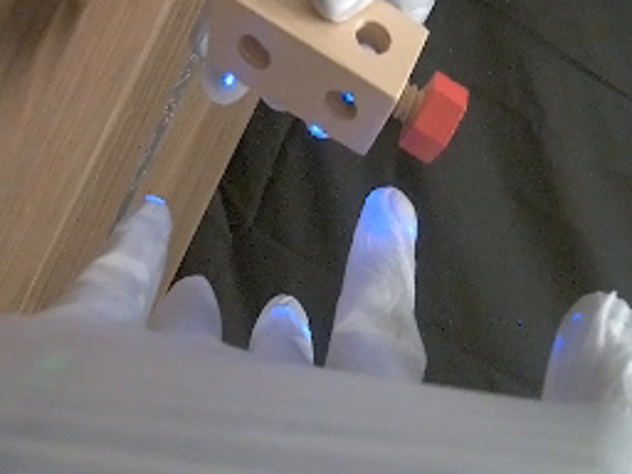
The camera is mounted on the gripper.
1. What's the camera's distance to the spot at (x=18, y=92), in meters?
about 0.280 m
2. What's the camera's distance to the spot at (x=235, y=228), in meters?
about 0.725 m
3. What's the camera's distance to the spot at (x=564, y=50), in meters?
about 0.723 m
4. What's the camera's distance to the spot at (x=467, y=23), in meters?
about 0.723 m
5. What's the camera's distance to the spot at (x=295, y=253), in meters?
about 0.724 m
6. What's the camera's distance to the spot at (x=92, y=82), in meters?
about 0.338 m
